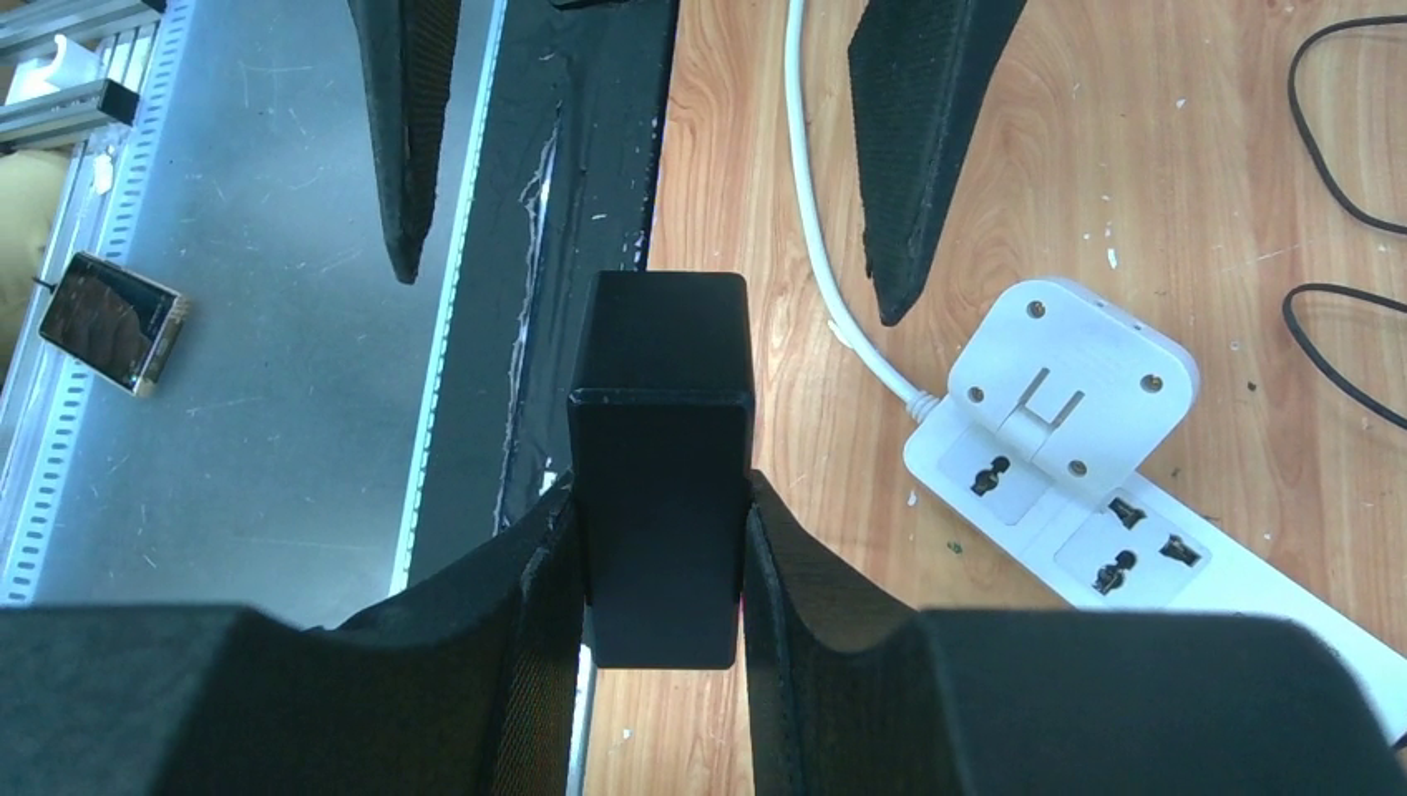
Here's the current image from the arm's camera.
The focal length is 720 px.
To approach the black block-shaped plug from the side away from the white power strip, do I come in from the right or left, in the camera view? left
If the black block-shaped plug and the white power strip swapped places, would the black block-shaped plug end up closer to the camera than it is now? no
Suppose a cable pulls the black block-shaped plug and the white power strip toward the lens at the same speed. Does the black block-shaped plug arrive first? yes
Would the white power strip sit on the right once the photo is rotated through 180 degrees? no
